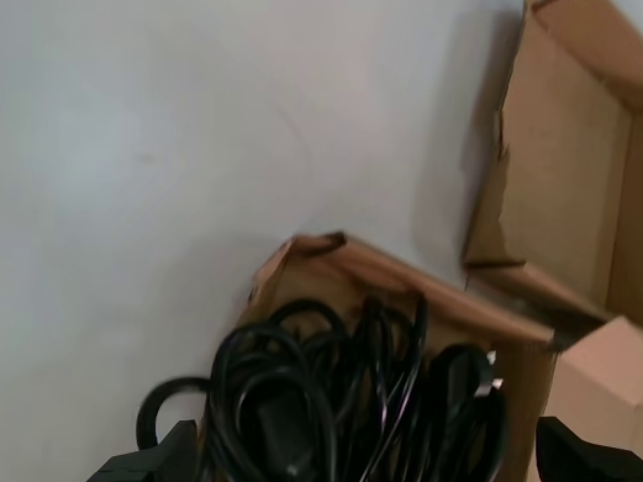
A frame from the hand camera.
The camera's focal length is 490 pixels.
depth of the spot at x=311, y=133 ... 12 in
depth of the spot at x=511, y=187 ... 14 in
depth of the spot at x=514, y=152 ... 15 in
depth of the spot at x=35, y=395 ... 8 in
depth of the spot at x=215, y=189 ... 10 in
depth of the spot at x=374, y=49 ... 13 in
